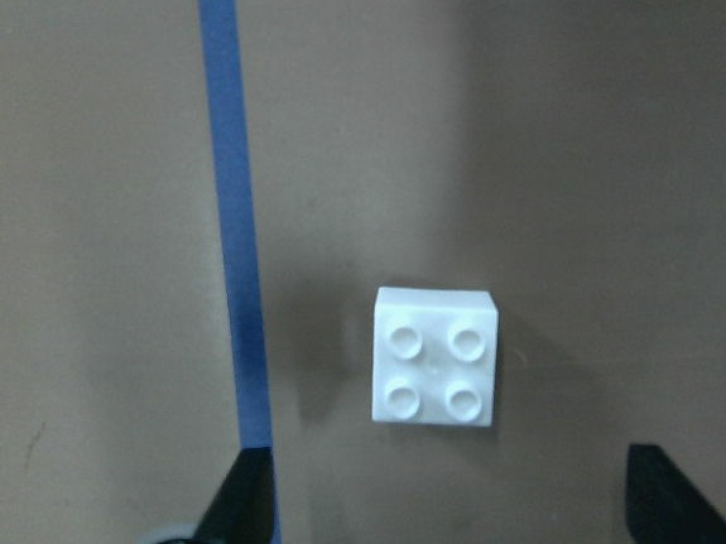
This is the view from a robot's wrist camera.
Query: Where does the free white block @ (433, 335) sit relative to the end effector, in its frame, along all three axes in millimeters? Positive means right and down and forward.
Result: [-5, -33, 1]
